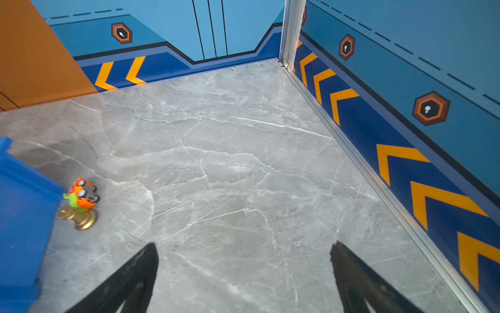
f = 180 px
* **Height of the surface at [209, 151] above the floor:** 0.00 m.
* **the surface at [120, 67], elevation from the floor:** 0.04 m.
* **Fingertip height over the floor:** 0.17 m.
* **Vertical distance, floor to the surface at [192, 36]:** 0.08 m.
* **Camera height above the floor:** 0.28 m.
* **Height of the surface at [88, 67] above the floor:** 0.05 m.
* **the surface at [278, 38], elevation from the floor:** 0.04 m.
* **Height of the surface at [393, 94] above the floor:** 0.09 m.
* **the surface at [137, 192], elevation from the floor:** 0.00 m.
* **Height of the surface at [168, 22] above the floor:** 0.12 m.
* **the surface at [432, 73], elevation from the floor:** 0.14 m.
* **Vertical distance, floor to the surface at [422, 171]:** 0.03 m.
